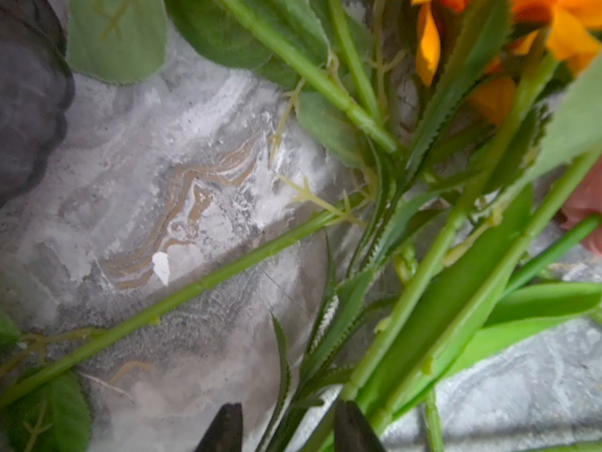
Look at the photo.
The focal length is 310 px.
Depth of point column 525, row 274 from the viewer? A rough figure will do. -> 106 mm
Which is further into the scene, point column 461, row 56 or point column 321, row 352? -> point column 321, row 352
Given 60 mm, is point column 326, row 442 nearer the camera than that? Reply YES or NO. -> NO
